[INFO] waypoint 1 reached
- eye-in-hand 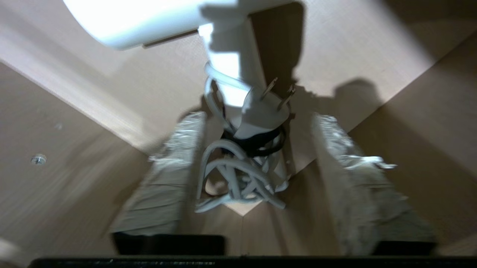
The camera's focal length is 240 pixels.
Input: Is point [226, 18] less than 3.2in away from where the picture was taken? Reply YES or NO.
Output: NO
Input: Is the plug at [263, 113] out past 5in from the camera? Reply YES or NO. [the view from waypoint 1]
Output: YES
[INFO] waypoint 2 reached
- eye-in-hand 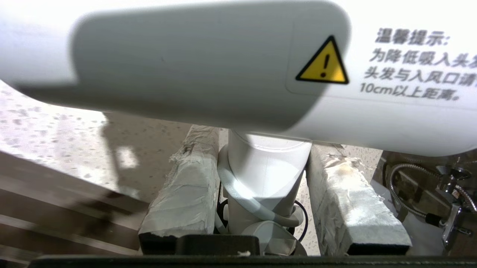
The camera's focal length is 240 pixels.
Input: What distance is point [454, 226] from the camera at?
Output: Approximately 18.9in
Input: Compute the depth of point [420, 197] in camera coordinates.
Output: Approximately 26.6in
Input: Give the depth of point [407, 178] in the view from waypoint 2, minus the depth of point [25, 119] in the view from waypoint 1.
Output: 19.4in
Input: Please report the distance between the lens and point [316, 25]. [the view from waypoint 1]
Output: Approximately 6.8in
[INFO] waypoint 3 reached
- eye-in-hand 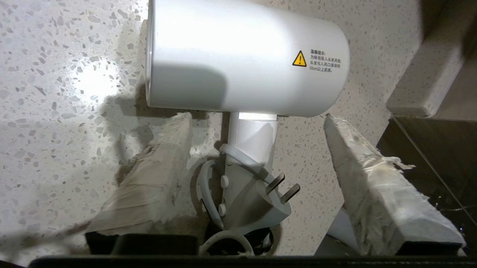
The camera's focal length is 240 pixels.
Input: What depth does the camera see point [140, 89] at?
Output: Approximately 6.7in
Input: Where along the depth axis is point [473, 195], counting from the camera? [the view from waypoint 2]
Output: Approximately 18.3in
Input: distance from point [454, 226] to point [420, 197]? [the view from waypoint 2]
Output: Approximately 8.3in
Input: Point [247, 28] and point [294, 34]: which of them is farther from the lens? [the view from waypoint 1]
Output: Point [294, 34]
